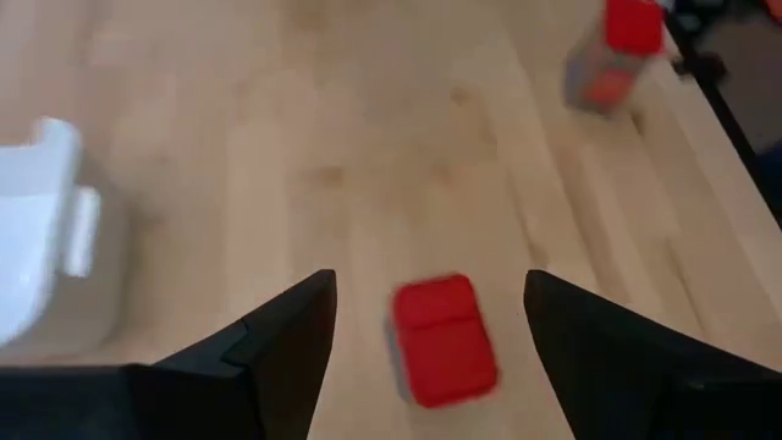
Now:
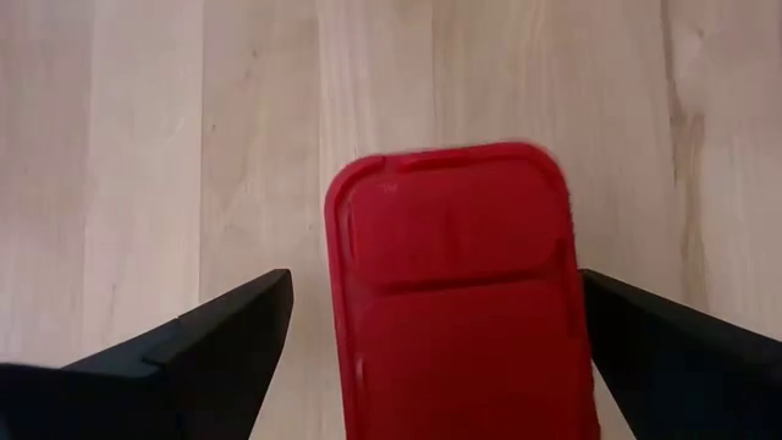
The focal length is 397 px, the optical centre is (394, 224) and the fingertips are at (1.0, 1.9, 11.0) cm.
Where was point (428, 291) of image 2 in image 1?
[431, 328]
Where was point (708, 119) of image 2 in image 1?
[546, 247]
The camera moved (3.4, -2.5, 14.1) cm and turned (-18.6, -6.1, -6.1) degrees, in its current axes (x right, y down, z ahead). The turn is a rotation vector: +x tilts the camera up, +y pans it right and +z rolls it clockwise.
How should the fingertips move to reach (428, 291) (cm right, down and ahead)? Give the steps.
Match in image 1: (431, 328)
Lens distortion: small
Without the rotation = (431, 328) rotated by (18.6, 6.1, 6.1) degrees = (468, 203)
Shift in y = 203 - 291 = -88 px
Pixels from centre = 203 - 224 = -21 px
Depth = (focal length * move down - pixels from centre * move ahead) / shift = (397 * (-2.5) - (-21) * 14.1) / (-88) = (-992.5 - (-296.1)) / (-88) = -696.4 / (-88) = 7.9 cm
Right of the camera = (x - centre x) * depth / focal length = (428 - 394) * 7.9 / 397 = 0.7 cm
Down from the camera = (y - centre y) * depth / focal length = (291 - 224) * 7.9 / 397 = 1.3 cm
Offset = (right, down, depth) - fingertips = (0.7, 1.3, 7.9) - (1.0, 1.9, 11.0) = (-0.3, -0.6, -3.1) cm
Would closing now pinch that exact spot? maybe
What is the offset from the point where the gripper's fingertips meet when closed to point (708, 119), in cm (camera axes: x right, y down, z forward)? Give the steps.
Match in image 1: (546, 247)
Lens distortion: small
Without the rotation = (546, 247) rotated by (18.6, 6.1, 6.1) degrees = (606, 134)
Shift in x = 606 - 708 = -102 px
Pixels from centre = 606 - 394 = 212 px
Depth = (focal length * move right - pixels from centre * move ahead) / shift = (397 * 3.4 - 212 * 14.1) / (-102) = (1349.8 - 2989.2) / (-102) = -1639.4 / (-102) = 16.1 cm
Right of the camera ~ 12.9 cm
Down from the camera ~ -4.3 cm
Offset = (right, down, depth) - fingertips = (12.9, -4.3, 16.1) - (1.0, 1.9, 11.0) = (11.9, -6.2, 5.1) cm
Would closing now pinch that exact spot? no
